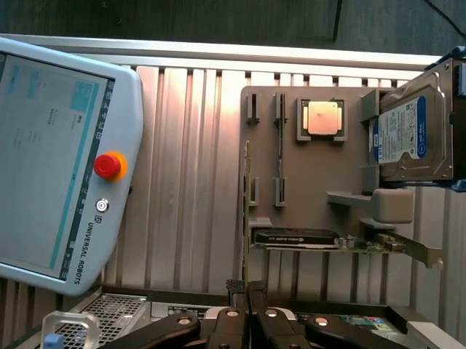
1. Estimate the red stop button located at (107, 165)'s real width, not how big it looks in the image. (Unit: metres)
I'd say 0.030 m.
